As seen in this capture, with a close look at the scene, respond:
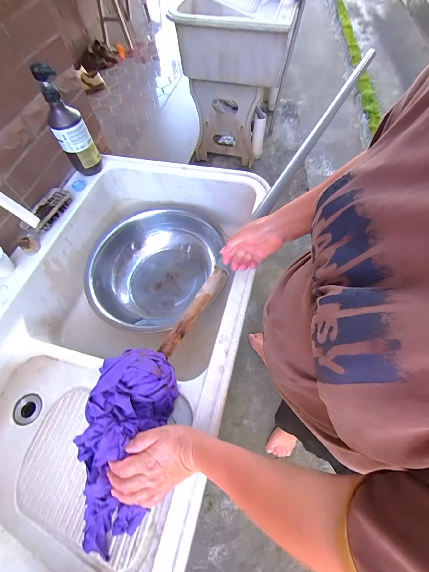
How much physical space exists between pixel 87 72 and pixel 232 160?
1.444 metres

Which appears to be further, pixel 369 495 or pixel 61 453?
pixel 61 453

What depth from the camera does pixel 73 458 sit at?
484 millimetres

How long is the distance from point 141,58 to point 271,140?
50.05 inches

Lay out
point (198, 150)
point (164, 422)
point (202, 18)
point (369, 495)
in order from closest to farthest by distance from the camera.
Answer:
point (369, 495)
point (164, 422)
point (202, 18)
point (198, 150)

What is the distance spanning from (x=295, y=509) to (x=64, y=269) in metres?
0.713

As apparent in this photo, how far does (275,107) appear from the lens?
1695mm

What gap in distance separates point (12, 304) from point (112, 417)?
389 millimetres

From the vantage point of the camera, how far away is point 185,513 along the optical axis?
0.369 metres

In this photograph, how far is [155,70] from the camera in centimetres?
207.5

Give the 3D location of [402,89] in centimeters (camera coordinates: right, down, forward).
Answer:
(151.1, -157.7, 201.6)

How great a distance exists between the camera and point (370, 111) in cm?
189.2

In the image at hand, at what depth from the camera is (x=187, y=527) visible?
360 millimetres

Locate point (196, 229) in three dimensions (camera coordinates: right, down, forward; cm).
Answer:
(-5.9, -18.3, 81.4)

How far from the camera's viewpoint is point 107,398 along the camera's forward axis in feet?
1.329

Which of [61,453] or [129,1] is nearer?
[61,453]

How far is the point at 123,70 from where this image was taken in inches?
83.25

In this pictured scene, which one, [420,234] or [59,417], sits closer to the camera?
[420,234]

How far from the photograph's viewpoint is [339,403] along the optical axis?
0.618 ft

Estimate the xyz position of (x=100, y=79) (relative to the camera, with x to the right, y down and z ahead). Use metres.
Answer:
(-0.915, -1.652, 2.015)

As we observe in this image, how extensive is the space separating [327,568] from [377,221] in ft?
0.889

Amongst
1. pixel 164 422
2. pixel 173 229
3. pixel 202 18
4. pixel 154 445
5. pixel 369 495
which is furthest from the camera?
pixel 202 18

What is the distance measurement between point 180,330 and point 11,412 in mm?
444
